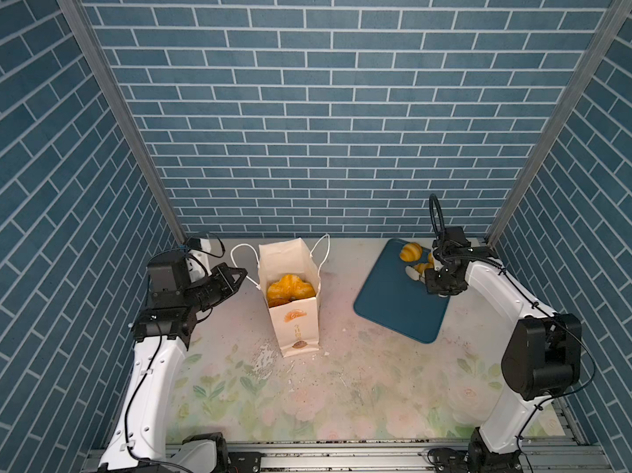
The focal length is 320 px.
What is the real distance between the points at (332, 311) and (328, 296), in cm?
5.6
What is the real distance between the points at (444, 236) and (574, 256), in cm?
39.2
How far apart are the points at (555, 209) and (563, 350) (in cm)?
60.8
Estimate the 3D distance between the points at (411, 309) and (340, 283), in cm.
25.0
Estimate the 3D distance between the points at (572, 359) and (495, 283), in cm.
16.3
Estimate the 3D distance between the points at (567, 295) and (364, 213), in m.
0.665
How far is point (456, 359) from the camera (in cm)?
93.6
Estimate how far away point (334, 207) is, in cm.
118.2
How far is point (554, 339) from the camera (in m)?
0.534
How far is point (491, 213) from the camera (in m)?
1.196
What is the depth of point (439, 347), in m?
0.966
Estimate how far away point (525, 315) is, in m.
0.517
